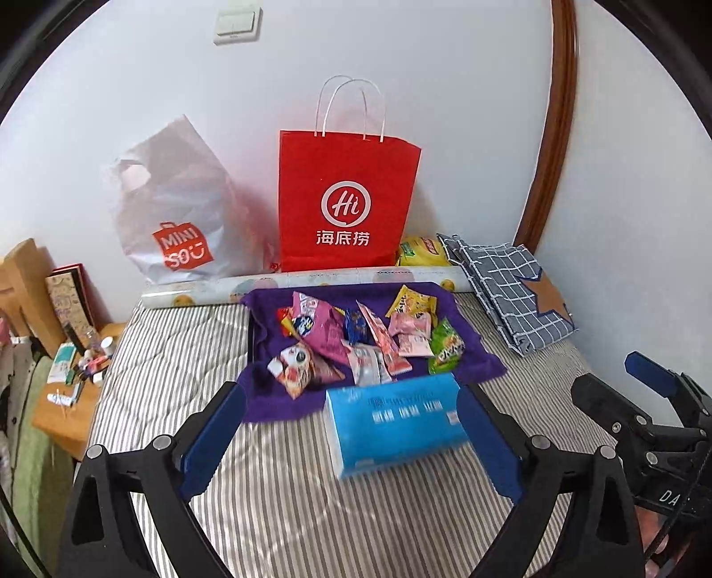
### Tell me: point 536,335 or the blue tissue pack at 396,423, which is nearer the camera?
blue tissue pack at 396,423

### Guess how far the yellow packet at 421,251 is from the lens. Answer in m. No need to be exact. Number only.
0.57

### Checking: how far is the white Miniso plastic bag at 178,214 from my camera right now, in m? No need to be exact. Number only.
0.33

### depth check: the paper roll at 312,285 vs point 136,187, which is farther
paper roll at 312,285

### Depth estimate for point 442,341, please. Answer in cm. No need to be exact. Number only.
38

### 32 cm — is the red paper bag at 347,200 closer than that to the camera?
nope

